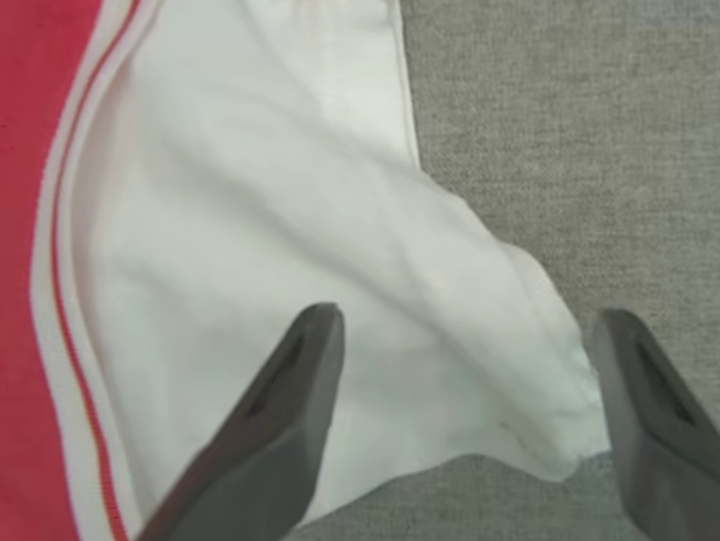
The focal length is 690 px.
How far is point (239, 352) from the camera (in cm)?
14.7
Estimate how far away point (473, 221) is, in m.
0.143
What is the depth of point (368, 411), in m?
0.149
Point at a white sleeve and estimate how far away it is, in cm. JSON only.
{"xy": [260, 205], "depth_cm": 14.6}
